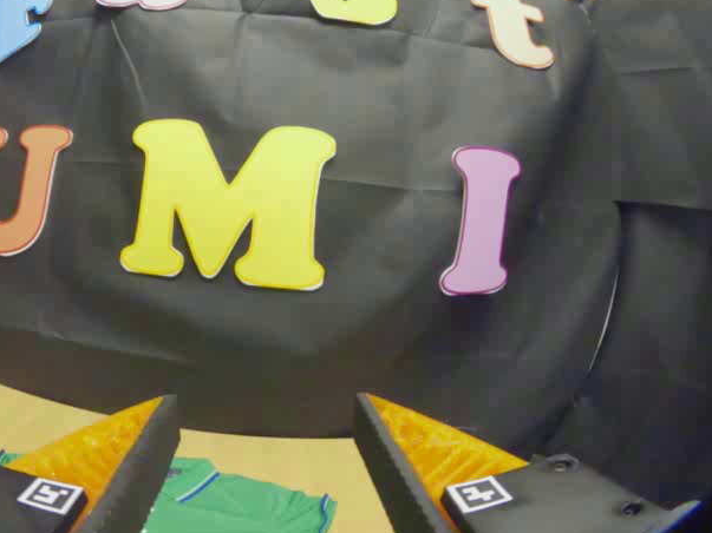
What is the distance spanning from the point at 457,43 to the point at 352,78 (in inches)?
11.64

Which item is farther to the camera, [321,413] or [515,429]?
[515,429]

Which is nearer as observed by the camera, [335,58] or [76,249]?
[76,249]

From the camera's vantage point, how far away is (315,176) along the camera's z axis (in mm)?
631

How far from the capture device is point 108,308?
56.6 centimetres

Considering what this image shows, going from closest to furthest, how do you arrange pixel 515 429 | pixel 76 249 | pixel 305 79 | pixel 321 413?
pixel 76 249
pixel 305 79
pixel 321 413
pixel 515 429

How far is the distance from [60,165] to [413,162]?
67.1cm

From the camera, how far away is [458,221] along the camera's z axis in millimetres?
687

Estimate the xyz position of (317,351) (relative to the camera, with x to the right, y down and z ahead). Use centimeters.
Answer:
(-6.4, 17.4, 66.3)

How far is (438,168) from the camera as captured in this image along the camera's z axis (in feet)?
2.225

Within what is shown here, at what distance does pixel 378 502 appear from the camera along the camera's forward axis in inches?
19.97

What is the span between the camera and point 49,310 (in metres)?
0.534

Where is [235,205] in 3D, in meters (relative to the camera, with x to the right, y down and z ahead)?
(-0.199, -0.115, 0.602)

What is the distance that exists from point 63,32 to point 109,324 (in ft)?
2.410

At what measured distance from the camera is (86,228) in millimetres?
546

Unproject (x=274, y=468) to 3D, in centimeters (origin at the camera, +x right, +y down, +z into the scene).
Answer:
(-11.7, 40.7, 56.8)

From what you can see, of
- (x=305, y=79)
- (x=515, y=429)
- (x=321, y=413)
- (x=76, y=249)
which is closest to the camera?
(x=76, y=249)

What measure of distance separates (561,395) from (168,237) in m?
0.973

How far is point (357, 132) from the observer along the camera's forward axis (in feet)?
2.127

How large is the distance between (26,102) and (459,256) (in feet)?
3.098

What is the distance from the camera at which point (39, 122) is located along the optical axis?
497 millimetres

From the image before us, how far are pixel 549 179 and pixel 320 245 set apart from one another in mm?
526

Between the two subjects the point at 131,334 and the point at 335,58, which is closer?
the point at 131,334
